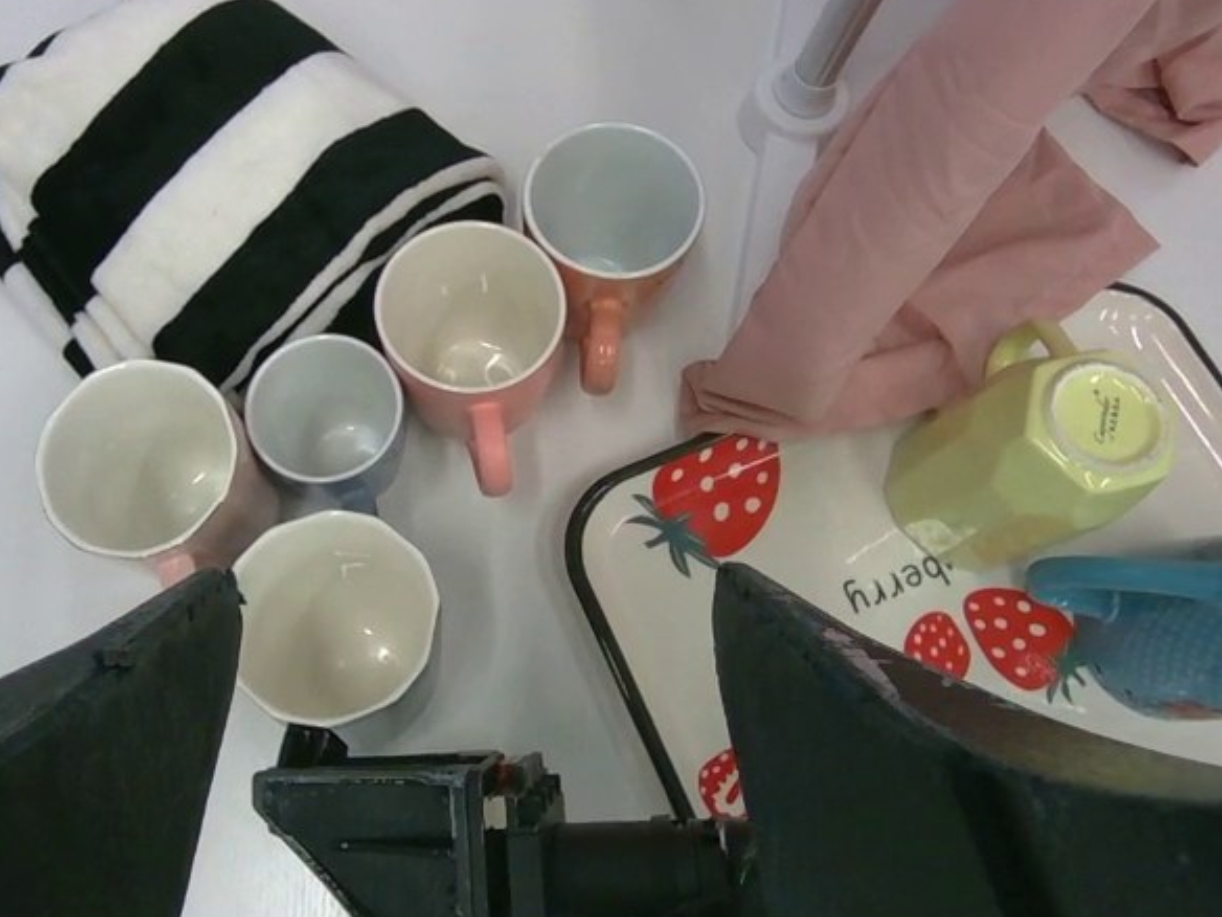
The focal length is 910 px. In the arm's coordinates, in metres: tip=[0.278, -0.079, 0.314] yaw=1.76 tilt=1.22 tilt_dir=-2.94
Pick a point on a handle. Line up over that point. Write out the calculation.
Handle: at (492, 465)
Spot straight below the gripper: (493, 718)
Gap right in the image ~ 0.001 m
Gap up in the image ~ 0.097 m
Image right, in the arm's axes = (cos(yaw), sin(yaw)) = (cos(1.76), sin(1.76)) = (-0.188, 0.982)
Image up, in the arm's axes = (-sin(yaw), cos(yaw)) = (-0.982, -0.188)
Move = gap right * image right + gap up * image up = 0.001 * (-0.188, 0.982) + 0.097 * (-0.982, -0.188) = (-0.095, -0.017) m
Goal = tip + move = (0.278, -0.079) + (-0.095, -0.017) = (0.183, -0.096) m
Length of the move = sqrt((-0.095)**2 + (-0.017)**2) = 0.097 m
Lined up before moving (within 0.02 m)? 0.097 >= 0.02, so no
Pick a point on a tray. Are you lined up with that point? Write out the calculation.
Tray: at (806, 528)
Spot straight below the gripper: (493, 718)
Gap right in the image ~ 0.159 m
Gap up in the image ~ 0.092 m
Image right, in the arm's axes = (cos(yaw), sin(yaw)) = (cos(1.76), sin(1.76)) = (-0.188, 0.982)
Image up, in the arm's axes = (-sin(yaw), cos(yaw)) = (-0.982, -0.188)
Move = gap right * image right + gap up * image up = 0.159 * (-0.188, 0.982) + 0.092 * (-0.982, -0.188) = (-0.120, 0.139) m
Goal = tip + move = (0.278, -0.079) + (-0.120, 0.139) = (0.158, 0.060) m
Length of the move = sqrt((-0.120)**2 + 0.139**2) = 0.184 m
Lined up (within 0.02 m)? 0.184 >= 0.02, so no
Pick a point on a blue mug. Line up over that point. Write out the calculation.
Blue mug: at (1218, 622)
Spot straight below the gripper: (493, 718)
Gap right in the image ~ 0.294 m
Gap up in the image ~ 0.029 m
Image right, in the arm's axes = (cos(yaw), sin(yaw)) = (cos(1.76), sin(1.76)) = (-0.188, 0.982)
Image up, in the arm's axes = (-sin(yaw), cos(yaw)) = (-0.982, -0.188)
Move = gap right * image right + gap up * image up = 0.294 * (-0.188, 0.982) + 0.029 * (-0.982, -0.188) = (-0.084, 0.283) m
Goal = tip + move = (0.278, -0.079) + (-0.084, 0.283) = (0.194, 0.204) m
Length of the move = sqrt((-0.084)**2 + 0.283**2) = 0.295 m
Lined up before moving (within 0.02 m)? 0.295 >= 0.02, so no
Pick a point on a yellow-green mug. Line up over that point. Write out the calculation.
Yellow-green mug: at (1034, 459)
Spot straight below the gripper: (493, 718)
Gap right in the image ~ 0.217 m
Gap up in the image ~ 0.091 m
Image right, in the arm's axes = (cos(yaw), sin(yaw)) = (cos(1.76), sin(1.76)) = (-0.188, 0.982)
Image up, in the arm's axes = (-sin(yaw), cos(yaw)) = (-0.982, -0.188)
Move = gap right * image right + gap up * image up = 0.217 * (-0.188, 0.982) + 0.091 * (-0.982, -0.188) = (-0.130, 0.196) m
Goal = tip + move = (0.278, -0.079) + (-0.130, 0.196) = (0.148, 0.117) m
Length of the move = sqrt((-0.130)**2 + 0.196**2) = 0.235 m
Lined up before moving (within 0.02 m)? 0.235 >= 0.02, so no
